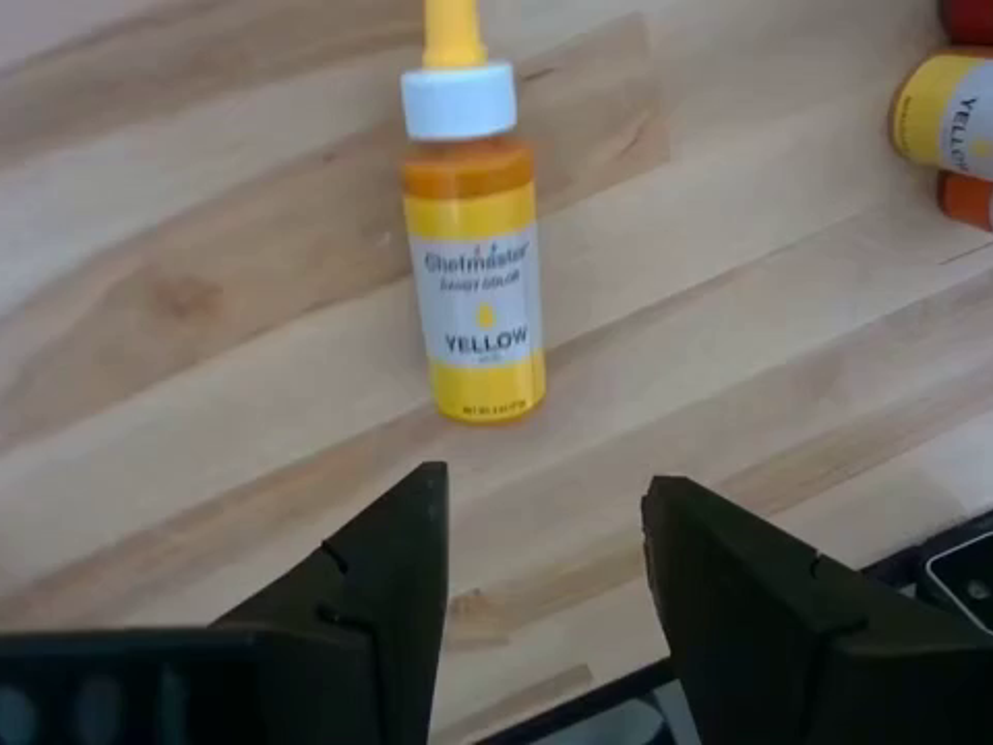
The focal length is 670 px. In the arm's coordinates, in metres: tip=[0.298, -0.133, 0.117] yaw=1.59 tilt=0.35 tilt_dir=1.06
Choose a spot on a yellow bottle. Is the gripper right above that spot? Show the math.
Yellow bottle: at (472, 292)
Going straight down, the gripper lands at: (445, 310)
Offset right in the picture ≈ 0.007 m
Offset up in the picture ≈ 0.005 m
Picture right, in the arm's axes = (cos(yaw), sin(yaw)) = (cos(1.59), sin(1.59)) = (-0.019, 1.000)
Picture up, in the arm's axes = (-sin(yaw), cos(yaw)) = (-1.000, -0.019)
Move = offset right × picture right + offset up × picture up = 0.007 × (-0.019, 1.000) + 0.005 × (-1.000, -0.019) = (-0.005, 0.007) m
Goal = tip + move = (0.298, -0.133) + (-0.005, 0.007) = (0.293, -0.126) m
Length of the move = √((-0.005)² + 0.007²) = 0.009 m
Lined up (within 0.02 m)? 0.009 < 0.02, so yes
